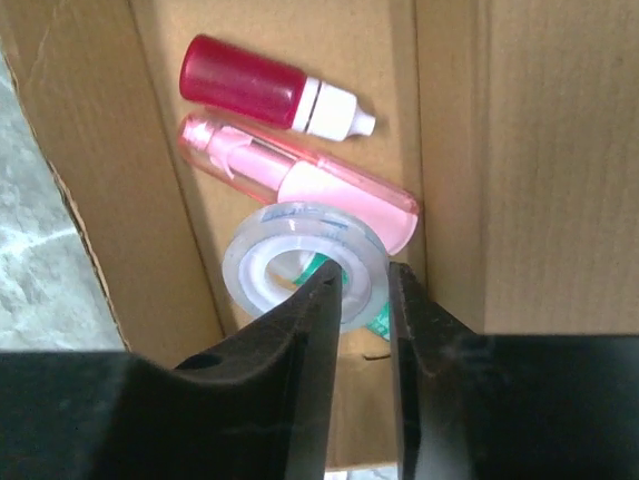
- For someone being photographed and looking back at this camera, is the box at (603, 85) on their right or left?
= left
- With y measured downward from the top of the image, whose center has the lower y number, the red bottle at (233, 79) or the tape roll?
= the red bottle
